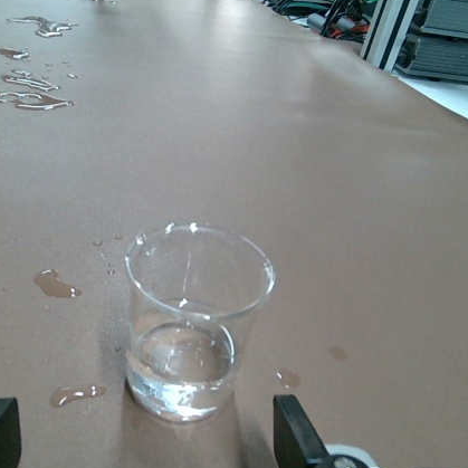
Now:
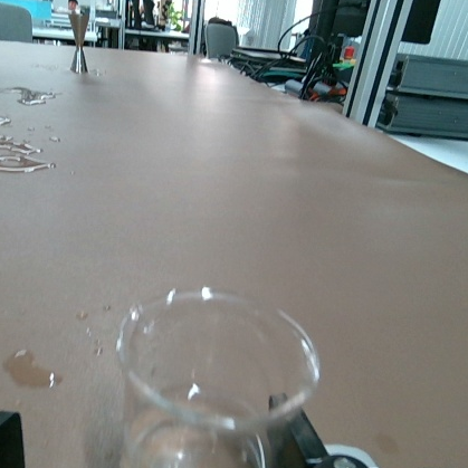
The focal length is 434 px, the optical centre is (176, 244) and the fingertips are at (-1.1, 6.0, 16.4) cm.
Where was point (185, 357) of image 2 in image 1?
[178, 277]
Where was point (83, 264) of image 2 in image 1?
[99, 198]
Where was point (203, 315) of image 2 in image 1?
[192, 244]
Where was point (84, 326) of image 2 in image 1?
[99, 251]
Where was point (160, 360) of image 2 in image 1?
[159, 279]
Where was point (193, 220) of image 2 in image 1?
[200, 161]
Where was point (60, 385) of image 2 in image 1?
[80, 297]
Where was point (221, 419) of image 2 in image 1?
[200, 314]
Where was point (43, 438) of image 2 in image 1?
[67, 334]
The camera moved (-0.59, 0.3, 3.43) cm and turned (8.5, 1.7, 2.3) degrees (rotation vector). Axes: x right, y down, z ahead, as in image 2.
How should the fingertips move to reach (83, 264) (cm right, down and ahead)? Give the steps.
Same point in image 1: (99, 198)
Lens distortion: small
Without the rotation = (99, 198) rotated by (-8.5, -1.7, -2.3) degrees = (85, 266)
Disparity in x = 85 - 83 = 2 px, too small to triangulate
Depth by eye ≈ 25.3 cm
Right of the camera = (x - centre x) * depth / focal length = (83 - 176) * 25.3 / 434 = -5.4 cm
Down from the camera = (y - centre y) * depth / focal length = (264 - 244) * 25.3 / 434 = 1.2 cm
Offset = (right, down, depth) - fingertips = (-5.4, 1.2, 25.3) - (-1.1, 6.0, 16.4) = (-4.3, -4.8, 8.9) cm
If I closed now, would that point be between the fingertips? no
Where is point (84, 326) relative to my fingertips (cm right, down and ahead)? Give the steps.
Same point in image 1: (99, 251)
Lens distortion: small
Without the rotation = (99, 251) rotated by (-8.5, -1.7, -2.3) degrees = (86, 320)
Disparity in y = 320 - 326 = -6 px, too small to triangulate
Depth by eye ≈ 20.5 cm
Right of the camera = (x - centre x) * depth / focal length = (84 - 176) * 20.5 / 434 = -4.3 cm
Down from the camera = (y - centre y) * depth / focal length = (326 - 244) * 20.5 / 434 = 3.9 cm
Offset = (right, down, depth) - fingertips = (-4.3, 3.9, 20.5) - (-1.1, 6.0, 16.4) = (-3.2, -2.1, 4.1) cm
If I closed now, would that point be between the fingertips? no
